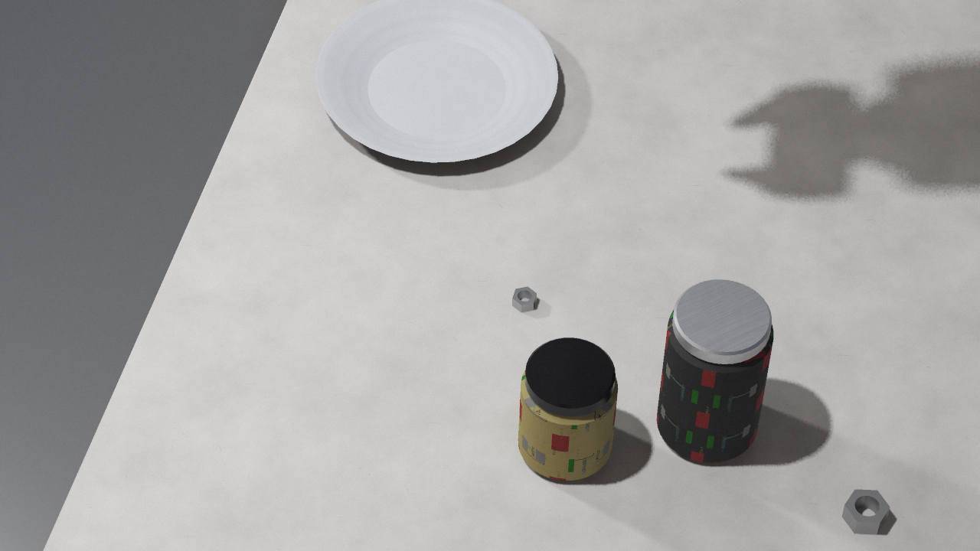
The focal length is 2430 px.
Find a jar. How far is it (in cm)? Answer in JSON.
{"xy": [567, 409], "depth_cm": 192.0}
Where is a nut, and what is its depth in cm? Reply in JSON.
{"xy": [870, 503], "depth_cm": 197.8}
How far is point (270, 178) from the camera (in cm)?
220.6
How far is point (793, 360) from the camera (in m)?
2.08
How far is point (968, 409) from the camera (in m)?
2.05
